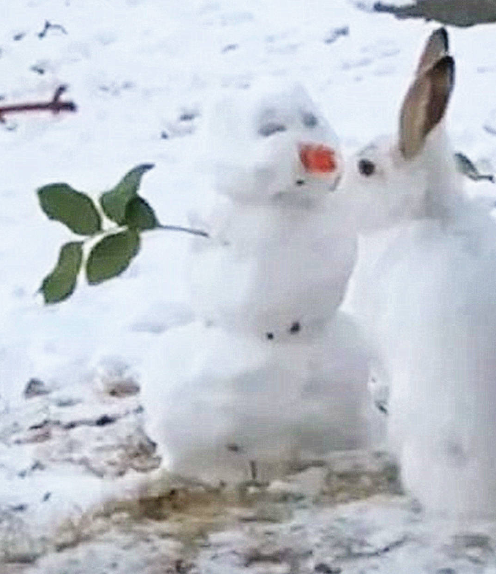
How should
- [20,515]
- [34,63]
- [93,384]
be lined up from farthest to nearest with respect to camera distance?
[34,63] → [93,384] → [20,515]

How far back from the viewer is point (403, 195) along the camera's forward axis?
10.2ft

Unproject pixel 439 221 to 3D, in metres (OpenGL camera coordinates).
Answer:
(0.29, 0.10, -3.10)

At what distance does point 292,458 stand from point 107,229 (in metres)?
0.65

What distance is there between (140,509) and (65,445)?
17.9 inches

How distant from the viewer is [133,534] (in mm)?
3192

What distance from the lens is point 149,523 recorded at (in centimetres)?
324

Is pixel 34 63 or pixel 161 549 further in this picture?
pixel 34 63

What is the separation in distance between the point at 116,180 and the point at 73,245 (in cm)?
279

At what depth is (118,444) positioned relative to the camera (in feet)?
12.0

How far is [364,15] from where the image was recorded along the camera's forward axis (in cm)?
684

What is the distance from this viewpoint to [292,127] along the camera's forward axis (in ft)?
10.4

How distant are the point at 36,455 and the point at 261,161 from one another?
0.86 m

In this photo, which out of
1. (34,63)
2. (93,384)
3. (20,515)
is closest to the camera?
(20,515)

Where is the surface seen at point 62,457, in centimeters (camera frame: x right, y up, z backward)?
(-33, -31, -366)

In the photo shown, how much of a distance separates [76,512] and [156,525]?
0.17 meters

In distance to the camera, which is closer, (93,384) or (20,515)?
(20,515)

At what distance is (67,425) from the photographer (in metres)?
3.84

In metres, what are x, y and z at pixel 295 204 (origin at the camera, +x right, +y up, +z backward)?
(0.07, 0.13, -3.18)

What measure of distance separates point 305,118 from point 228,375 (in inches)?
16.8

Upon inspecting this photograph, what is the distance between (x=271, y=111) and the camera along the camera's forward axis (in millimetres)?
3155

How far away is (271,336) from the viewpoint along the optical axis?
3.24 meters
